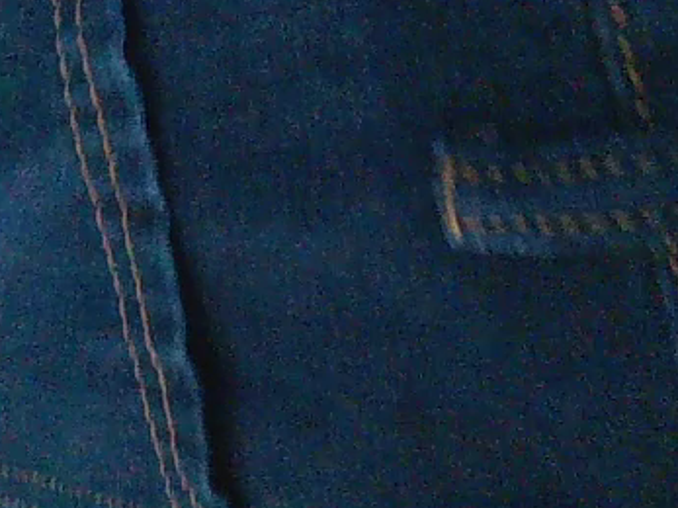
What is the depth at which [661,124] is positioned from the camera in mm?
88

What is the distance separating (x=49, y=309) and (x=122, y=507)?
43 millimetres

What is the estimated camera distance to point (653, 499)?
0.335ft

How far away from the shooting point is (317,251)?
0.11 metres

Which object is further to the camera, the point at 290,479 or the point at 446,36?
the point at 290,479

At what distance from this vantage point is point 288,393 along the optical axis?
0.402ft

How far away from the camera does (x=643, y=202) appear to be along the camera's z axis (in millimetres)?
88

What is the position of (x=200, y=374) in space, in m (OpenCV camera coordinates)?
(-0.024, 0.020, 0.129)

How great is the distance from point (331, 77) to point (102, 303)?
6.0 cm

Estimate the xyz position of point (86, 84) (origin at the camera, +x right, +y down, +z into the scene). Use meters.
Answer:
(-0.040, -0.027, 0.119)

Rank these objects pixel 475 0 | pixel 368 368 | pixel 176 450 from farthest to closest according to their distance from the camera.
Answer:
pixel 176 450, pixel 368 368, pixel 475 0

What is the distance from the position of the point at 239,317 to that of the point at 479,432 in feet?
0.13

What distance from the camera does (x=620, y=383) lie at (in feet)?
0.32

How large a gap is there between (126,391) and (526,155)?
8.3 cm

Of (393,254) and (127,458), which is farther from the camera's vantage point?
(127,458)

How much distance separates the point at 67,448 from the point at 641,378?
0.358ft

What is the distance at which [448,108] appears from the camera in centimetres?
9.8

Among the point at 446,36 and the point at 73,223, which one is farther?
the point at 73,223

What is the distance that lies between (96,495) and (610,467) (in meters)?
0.10

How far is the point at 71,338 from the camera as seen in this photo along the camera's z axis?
0.454 feet

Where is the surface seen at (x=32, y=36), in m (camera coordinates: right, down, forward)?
(-0.050, -0.035, 0.120)

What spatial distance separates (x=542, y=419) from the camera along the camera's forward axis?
0.10 m

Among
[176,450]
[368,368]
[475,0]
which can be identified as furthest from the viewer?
[176,450]
